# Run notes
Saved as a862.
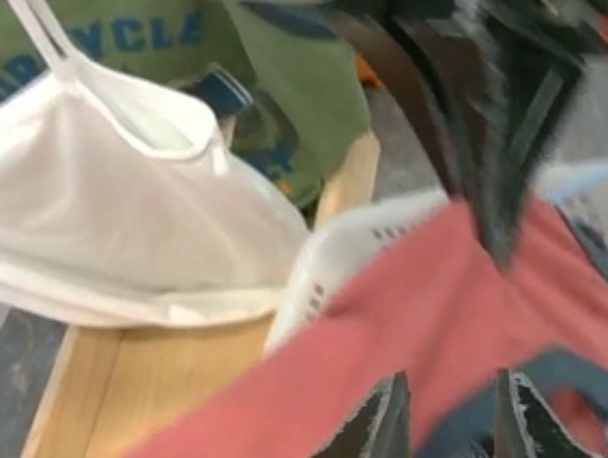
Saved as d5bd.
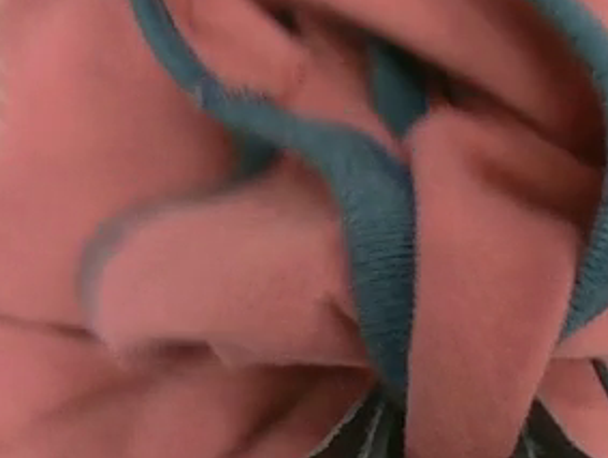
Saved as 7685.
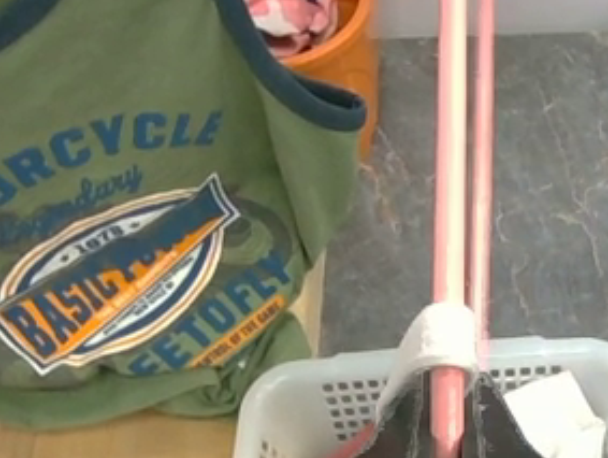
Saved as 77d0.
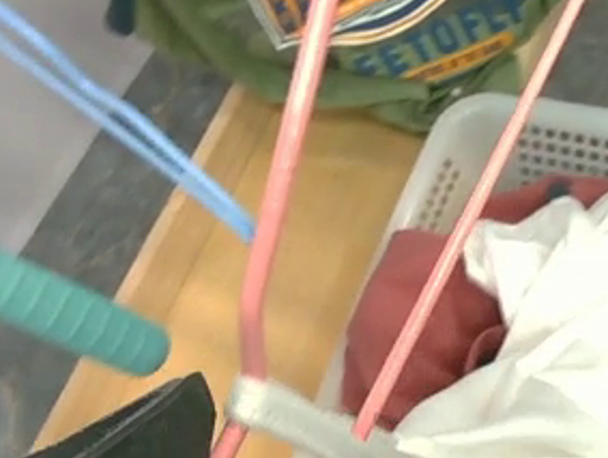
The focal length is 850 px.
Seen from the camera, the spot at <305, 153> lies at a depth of 735mm.
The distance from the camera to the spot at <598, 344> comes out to 409mm.
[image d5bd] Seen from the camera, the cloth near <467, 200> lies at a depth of 124mm.
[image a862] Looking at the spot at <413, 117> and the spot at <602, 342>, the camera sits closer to the spot at <413, 117>.
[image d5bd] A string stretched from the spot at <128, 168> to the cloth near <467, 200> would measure 99mm.
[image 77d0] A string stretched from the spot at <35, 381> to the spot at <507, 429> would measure 476mm.
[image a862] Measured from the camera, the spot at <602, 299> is 356mm away.
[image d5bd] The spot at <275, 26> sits 178mm from the camera.
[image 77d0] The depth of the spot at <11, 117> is 788mm.
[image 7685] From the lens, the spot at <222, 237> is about 647mm away.
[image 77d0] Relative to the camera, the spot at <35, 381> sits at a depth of 737mm.
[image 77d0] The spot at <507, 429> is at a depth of 380mm.
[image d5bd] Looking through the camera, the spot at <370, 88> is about 172mm away.
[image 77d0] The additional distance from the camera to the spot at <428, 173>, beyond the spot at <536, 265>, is 93mm.
